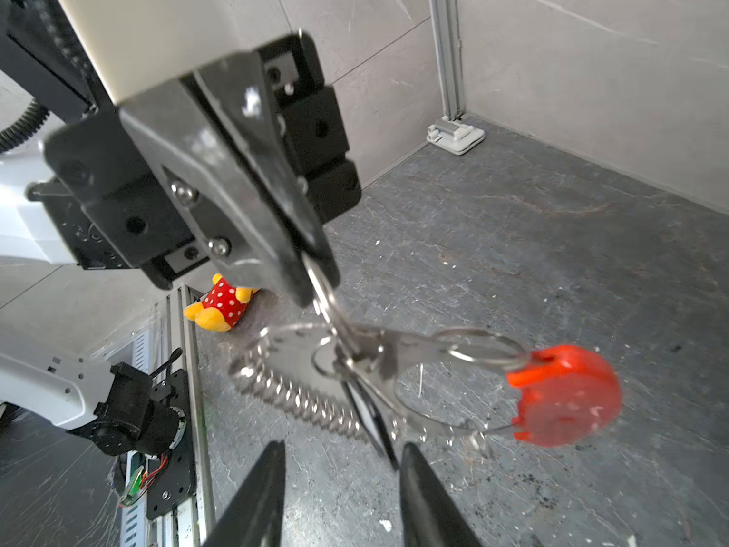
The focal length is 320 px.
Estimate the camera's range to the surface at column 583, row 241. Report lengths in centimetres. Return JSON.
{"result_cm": 45}
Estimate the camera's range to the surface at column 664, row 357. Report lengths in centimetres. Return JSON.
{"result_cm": 35}
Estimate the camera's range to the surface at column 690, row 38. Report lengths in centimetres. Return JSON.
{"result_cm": 38}
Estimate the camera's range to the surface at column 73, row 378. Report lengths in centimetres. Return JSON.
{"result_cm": 34}
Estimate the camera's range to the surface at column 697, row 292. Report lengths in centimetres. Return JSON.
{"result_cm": 37}
